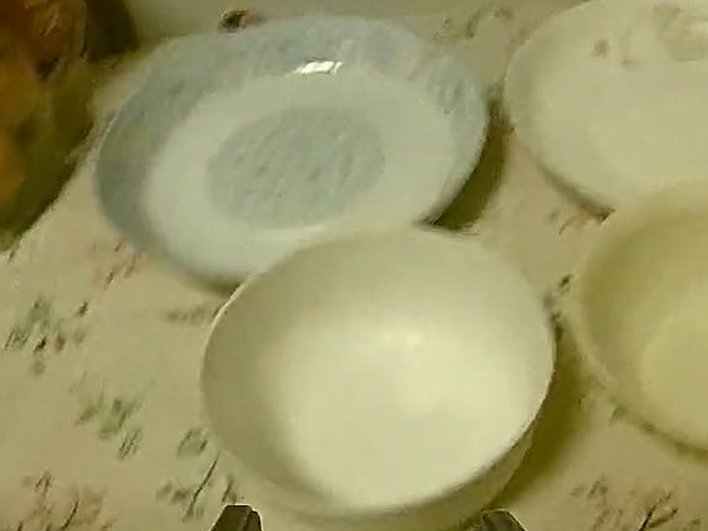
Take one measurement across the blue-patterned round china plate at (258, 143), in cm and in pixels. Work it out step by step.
Physical size ≈ 17.6 cm
Edge pixels: (99, 196), (471, 74)
Size in the image = √((471 - 99)² + (196 - 74)²) = 391 px
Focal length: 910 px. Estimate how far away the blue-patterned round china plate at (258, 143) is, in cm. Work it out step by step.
Distance from the camera = focal length · physical size / size in the image = 910 · 17.6 / 391 = 41.0 cm
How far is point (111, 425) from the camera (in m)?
0.329
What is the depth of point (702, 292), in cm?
31.9
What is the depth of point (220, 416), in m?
0.280
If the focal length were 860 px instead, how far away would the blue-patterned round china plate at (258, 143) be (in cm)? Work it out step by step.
Distance from the camera = focal length · physical size / size in the image = 860 · 17.6 / 391 = 38.7 cm
